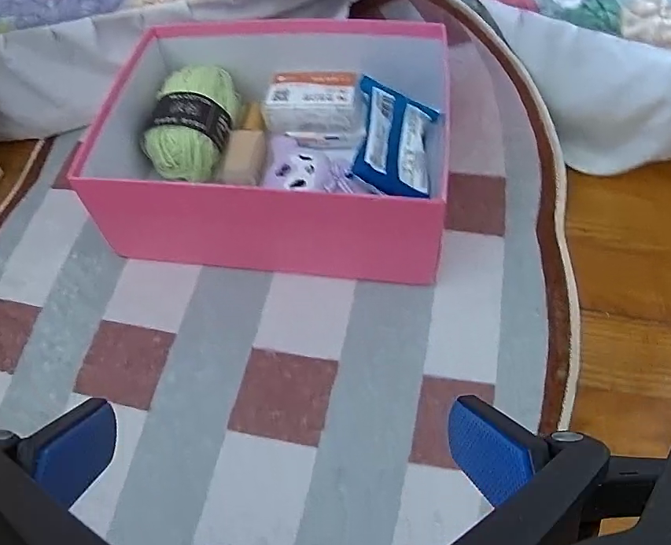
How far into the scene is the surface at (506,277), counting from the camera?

462 millimeters.

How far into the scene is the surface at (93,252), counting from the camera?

496 millimeters.

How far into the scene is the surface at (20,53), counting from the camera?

515 millimeters.

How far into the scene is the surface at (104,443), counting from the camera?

113 millimeters.

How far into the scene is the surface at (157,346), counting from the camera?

441 millimeters.

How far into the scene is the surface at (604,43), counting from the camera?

411 millimeters.

